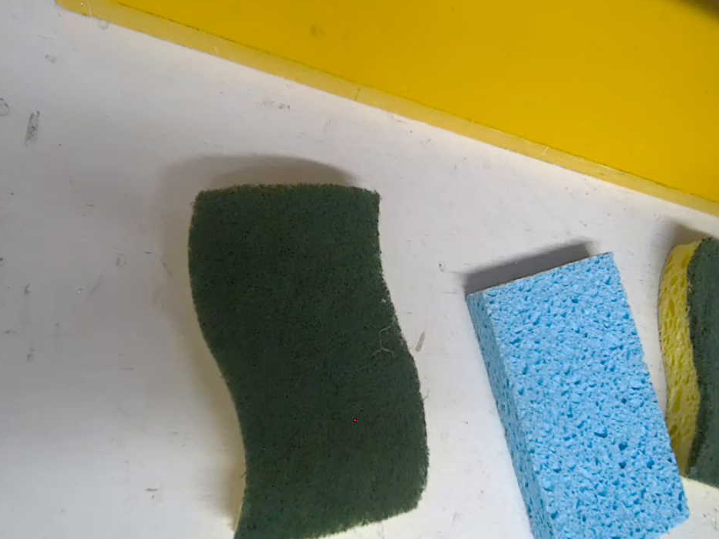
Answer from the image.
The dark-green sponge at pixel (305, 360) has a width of 6.5 cm.
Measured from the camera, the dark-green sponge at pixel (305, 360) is 17.3 cm away.
